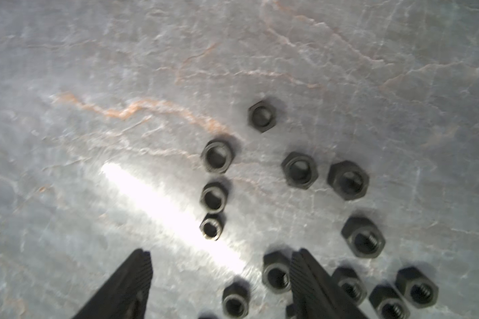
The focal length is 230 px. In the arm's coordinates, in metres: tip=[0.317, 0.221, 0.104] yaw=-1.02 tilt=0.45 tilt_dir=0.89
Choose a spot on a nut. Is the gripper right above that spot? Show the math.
Nut: pixel (347, 176)
Going straight down, the gripper lands at: (235, 198)
Gap right in the picture ~ 0.081 m
Gap up in the picture ~ 0.022 m
Picture right, in the arm's axes = (cos(yaw), sin(yaw)) = (cos(-1.02), sin(-1.02)) = (0.523, -0.852)
Picture up, in the arm's axes = (-sin(yaw), cos(yaw)) = (0.852, 0.523)
Move = gap right * picture right + gap up * picture up = 0.081 * (0.523, -0.852) + 0.022 * (0.852, 0.523) = (0.061, -0.058) m
New position = tip + move = (0.317, 0.221) + (0.061, -0.058) = (0.378, 0.163) m
Length of the move = sqrt(0.061**2 + (-0.058)**2) = 0.084 m
Lined up (within 0.02 m)? 0.084 >= 0.02, so no
